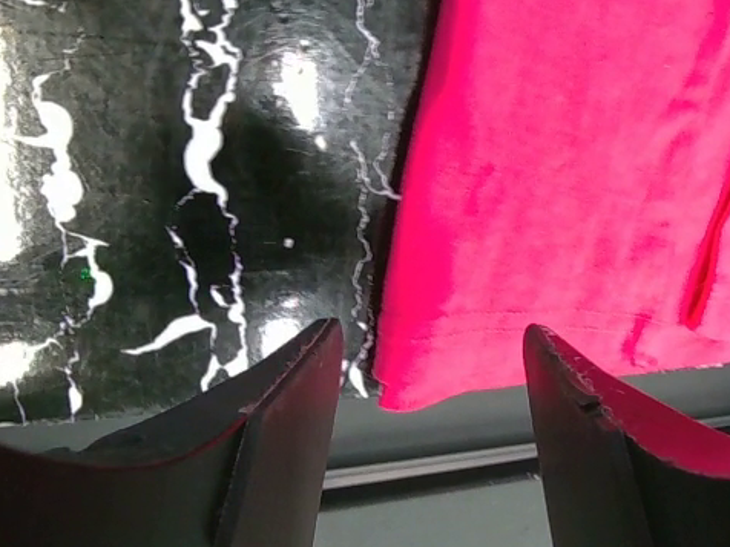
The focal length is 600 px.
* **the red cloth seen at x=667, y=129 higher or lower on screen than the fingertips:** higher
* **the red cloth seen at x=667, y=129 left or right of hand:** right
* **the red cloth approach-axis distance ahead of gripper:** 3.4 inches
